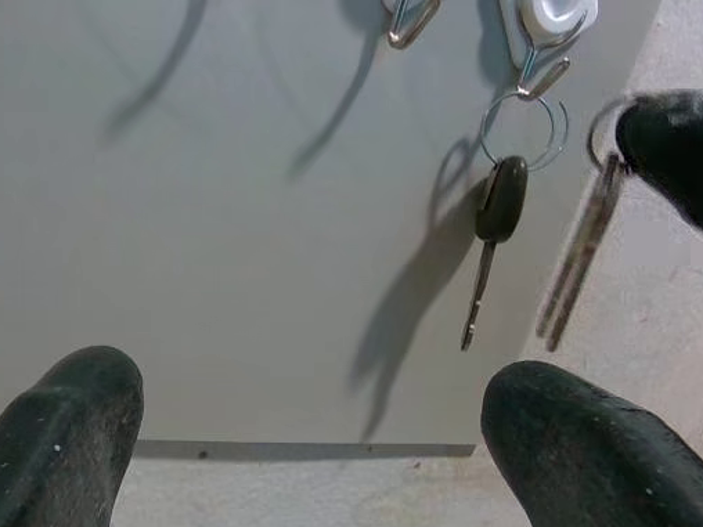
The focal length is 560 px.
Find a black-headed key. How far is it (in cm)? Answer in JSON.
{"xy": [501, 204], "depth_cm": 21.2}
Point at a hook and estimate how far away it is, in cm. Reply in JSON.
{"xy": [400, 35], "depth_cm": 19.2}
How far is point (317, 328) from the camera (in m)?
0.229
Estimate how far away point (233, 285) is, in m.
0.208
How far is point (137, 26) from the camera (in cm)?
16.7
